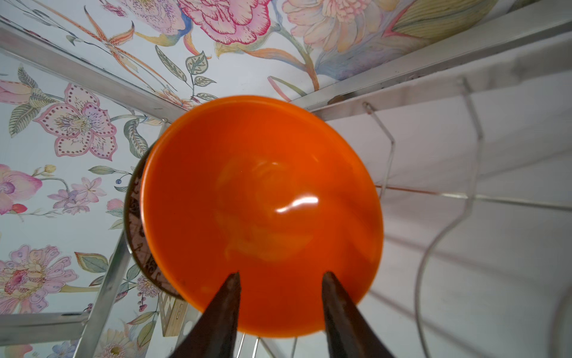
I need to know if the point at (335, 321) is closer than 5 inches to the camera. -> yes
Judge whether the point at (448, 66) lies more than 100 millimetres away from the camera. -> yes
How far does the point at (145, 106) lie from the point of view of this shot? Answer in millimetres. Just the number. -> 158
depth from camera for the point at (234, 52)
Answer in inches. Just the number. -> 11.6
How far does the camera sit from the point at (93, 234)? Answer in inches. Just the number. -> 20.0
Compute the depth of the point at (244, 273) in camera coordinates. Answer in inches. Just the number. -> 4.7
